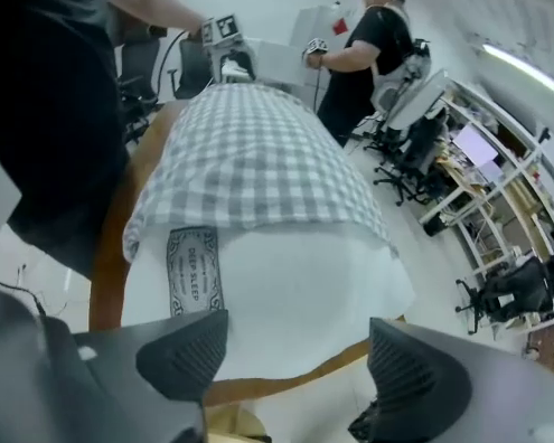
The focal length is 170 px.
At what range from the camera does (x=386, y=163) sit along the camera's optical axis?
6.429ft

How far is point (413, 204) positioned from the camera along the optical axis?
5.231 feet

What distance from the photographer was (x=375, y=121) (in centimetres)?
202.1

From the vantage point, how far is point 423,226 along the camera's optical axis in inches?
55.46

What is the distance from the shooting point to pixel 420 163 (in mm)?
1203

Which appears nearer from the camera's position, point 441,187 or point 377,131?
point 441,187

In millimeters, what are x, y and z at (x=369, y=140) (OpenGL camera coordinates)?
(1426, 1316, -2280)

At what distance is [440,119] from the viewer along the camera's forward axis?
91.1 centimetres

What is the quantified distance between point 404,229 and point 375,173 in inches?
31.59

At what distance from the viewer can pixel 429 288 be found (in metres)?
0.999

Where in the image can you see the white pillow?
[278,295]

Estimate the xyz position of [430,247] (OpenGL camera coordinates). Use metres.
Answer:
(1.517, -0.245, -1.252)

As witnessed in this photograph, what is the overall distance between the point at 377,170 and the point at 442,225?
3.231 feet

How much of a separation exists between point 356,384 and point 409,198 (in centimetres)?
192.2

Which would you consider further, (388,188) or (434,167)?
(388,188)

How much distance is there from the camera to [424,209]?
1.586m

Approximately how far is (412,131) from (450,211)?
3.924ft
